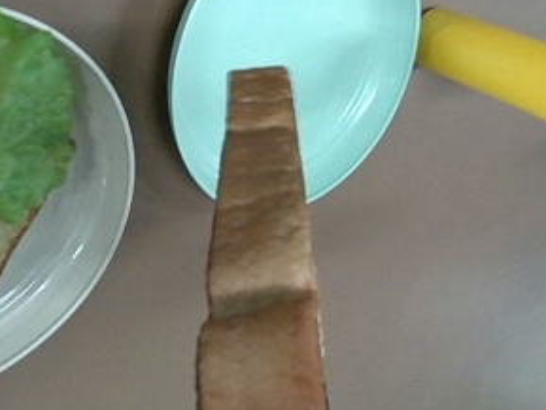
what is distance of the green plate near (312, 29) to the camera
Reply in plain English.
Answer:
Somewhere near 47.0 cm.
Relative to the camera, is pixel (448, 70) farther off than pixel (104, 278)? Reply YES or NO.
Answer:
YES
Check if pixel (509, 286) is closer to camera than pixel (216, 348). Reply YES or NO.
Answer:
NO
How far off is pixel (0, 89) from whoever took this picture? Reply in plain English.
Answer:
Approximately 31.5 cm.
